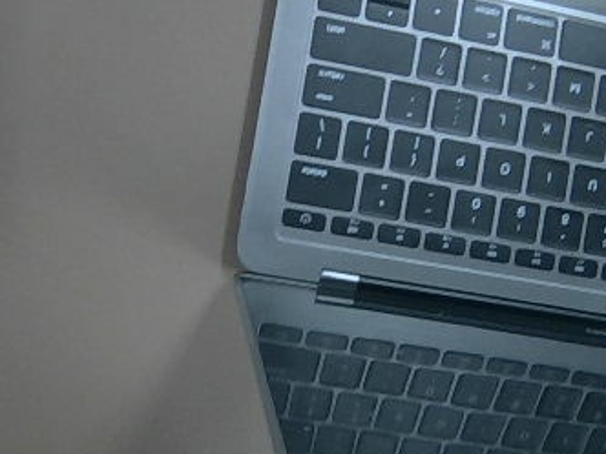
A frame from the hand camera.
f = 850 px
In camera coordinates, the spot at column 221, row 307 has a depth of 0.326 m.
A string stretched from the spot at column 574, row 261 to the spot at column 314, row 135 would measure 0.117 m.
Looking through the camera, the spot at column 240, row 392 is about 0.328 m away.
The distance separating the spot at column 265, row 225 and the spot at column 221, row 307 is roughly 0.036 m.
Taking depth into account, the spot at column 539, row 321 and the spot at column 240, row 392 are 0.122 m apart.
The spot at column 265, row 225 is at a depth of 0.323 m.
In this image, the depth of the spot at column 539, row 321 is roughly 0.343 m.
